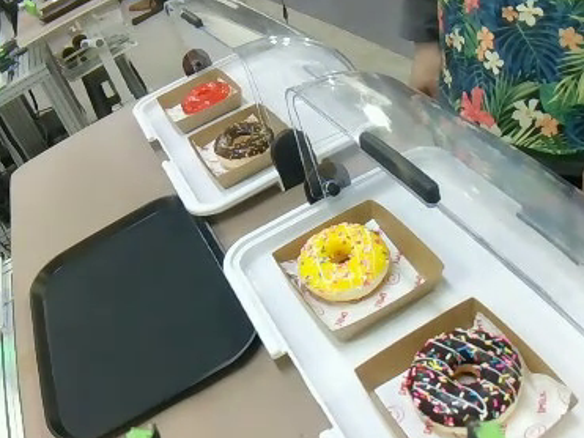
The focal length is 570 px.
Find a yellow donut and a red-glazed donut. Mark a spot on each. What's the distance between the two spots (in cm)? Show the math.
Yellow donut: pixel (345, 259), depth: about 58.5 cm
Red-glazed donut: pixel (208, 93), depth: about 94.7 cm
Offset in the image plane: about 35.0 cm
Depth offset = 94.7 - 58.5 = 36.2 cm
Total distance = sqrt(offset in the image plane^2 + depth offset^2) = sqrt(35.0^2 + 36.2^2) = 50.4 cm
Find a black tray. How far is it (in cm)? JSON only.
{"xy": [139, 317], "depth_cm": 65.3}
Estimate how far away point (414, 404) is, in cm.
43.7
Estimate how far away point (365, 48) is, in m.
2.895
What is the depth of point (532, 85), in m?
0.598
